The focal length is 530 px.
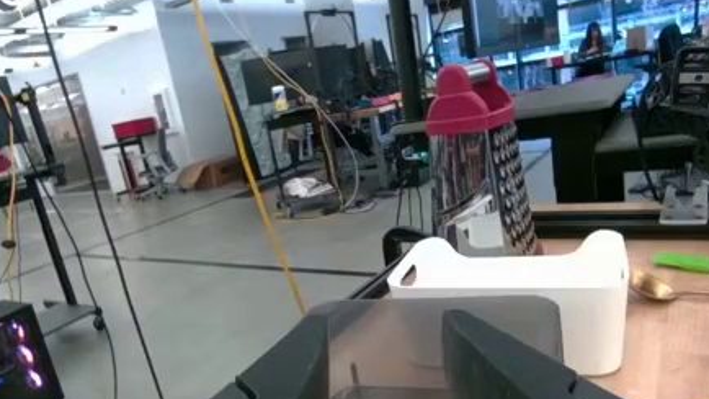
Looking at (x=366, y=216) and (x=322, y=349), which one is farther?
(x=366, y=216)

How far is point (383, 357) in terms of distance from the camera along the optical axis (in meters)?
0.45

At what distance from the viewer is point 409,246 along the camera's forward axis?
77.9cm

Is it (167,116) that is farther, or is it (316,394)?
(167,116)

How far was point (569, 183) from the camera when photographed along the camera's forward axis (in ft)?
3.48

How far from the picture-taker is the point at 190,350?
2.53 metres

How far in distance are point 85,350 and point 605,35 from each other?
181.73 inches

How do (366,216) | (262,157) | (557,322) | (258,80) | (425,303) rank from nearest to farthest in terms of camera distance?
(557,322)
(425,303)
(366,216)
(258,80)
(262,157)

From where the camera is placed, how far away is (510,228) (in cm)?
59.1

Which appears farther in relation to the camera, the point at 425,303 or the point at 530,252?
the point at 530,252

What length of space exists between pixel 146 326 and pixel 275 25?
398.4cm

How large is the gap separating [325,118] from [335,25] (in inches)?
54.33

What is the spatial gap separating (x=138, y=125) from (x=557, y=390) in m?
6.47

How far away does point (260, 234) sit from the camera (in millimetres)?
4334

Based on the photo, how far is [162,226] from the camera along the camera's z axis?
16.523ft

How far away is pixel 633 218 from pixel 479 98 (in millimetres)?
334

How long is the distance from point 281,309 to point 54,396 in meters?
1.14

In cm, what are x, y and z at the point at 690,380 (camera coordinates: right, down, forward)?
(25.3, 13.6, 39.7)

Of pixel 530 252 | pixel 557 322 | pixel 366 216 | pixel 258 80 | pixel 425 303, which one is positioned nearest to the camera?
pixel 557 322

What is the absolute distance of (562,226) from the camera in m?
0.75

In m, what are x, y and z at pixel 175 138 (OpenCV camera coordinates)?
(-2.114, -0.717, 6.208)

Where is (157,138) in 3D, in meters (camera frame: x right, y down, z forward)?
(-2.291, -0.706, 6.101)

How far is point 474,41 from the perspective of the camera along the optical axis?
1.03 meters
